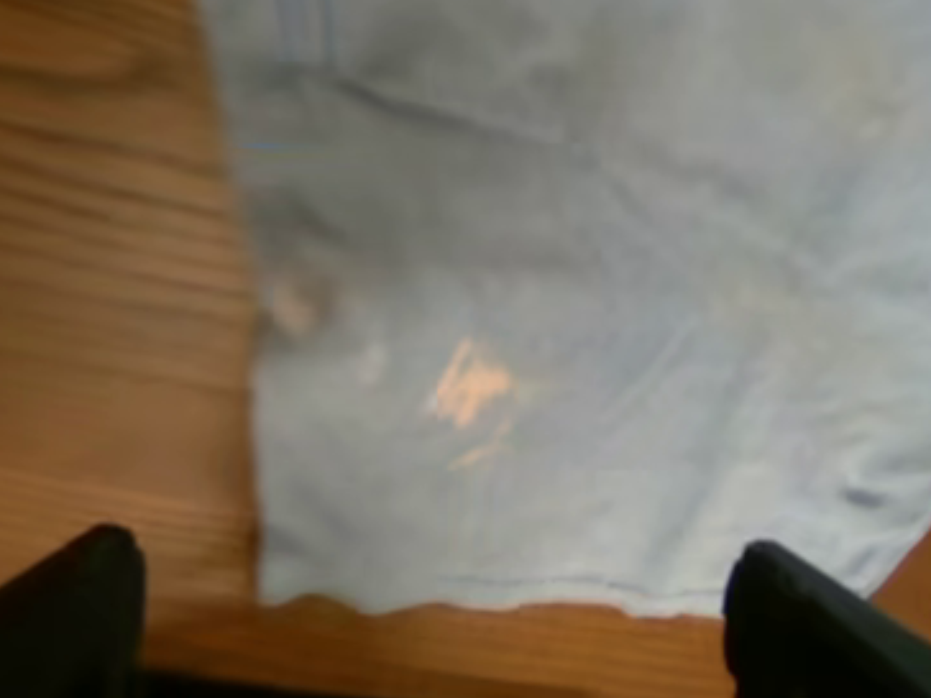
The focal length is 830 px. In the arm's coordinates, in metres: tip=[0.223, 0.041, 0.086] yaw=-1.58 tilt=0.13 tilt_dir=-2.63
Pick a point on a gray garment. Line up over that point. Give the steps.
Gray garment: at (673, 80)
Where the gripper would land: (408, 191)
Error right in the picture ≈ 0.054 m
Error up in the picture ≈ 0.023 m
Picture right, in the arm's axes = (cos(yaw), sin(yaw)) = (cos(-1.58), sin(-1.58)) = (-0.009, -1.000)
Picture up, in the arm's axes = (-sin(yaw), cos(yaw)) = (1.000, -0.009)
Move = error right × picture right + error up × picture up = 0.054 × (-0.009, -1.000) + 0.023 × (1.000, -0.009) = (0.023, -0.054) m
New position = tip + move = (0.223, 0.041) + (0.023, -0.054) = (0.246, -0.013) m
Distance to move = √(0.023² + (-0.054)²) = 0.059 m
Lined up to begin with (within 0.02 m)? 0.059 ≥ 0.02, so no
